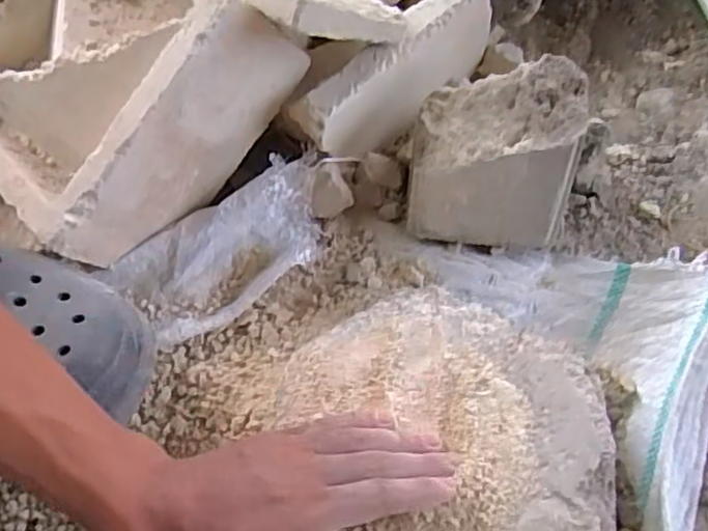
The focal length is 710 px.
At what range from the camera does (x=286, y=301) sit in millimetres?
501

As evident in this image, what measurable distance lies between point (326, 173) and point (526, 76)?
0.150 m

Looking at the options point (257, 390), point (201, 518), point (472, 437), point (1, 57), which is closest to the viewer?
point (201, 518)

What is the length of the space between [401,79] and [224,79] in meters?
0.133

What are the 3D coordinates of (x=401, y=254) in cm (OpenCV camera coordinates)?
(3.4, -0.8, 51.2)

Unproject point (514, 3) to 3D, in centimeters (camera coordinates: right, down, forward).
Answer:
(12.7, -20.7, 56.5)

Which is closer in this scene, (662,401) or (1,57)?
(662,401)

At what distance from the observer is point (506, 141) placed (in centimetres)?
46.1

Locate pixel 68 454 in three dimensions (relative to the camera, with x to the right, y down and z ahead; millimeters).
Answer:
(-124, 82, 310)

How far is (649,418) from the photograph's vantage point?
458mm

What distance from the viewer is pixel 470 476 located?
38.8cm

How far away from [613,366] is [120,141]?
0.349m

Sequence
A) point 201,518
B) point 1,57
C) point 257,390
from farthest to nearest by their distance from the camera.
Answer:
1. point 1,57
2. point 257,390
3. point 201,518

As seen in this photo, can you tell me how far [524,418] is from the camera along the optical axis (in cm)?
40.8

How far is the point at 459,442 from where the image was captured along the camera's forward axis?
404mm

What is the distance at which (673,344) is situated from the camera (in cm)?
46.6

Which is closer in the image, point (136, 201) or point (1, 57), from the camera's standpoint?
point (136, 201)

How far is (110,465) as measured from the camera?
32.5cm

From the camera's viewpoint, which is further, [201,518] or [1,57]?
[1,57]

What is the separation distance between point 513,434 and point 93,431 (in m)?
0.224

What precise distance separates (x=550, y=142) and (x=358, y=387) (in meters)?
0.197

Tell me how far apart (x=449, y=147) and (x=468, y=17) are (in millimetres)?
120

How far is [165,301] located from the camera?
489 millimetres
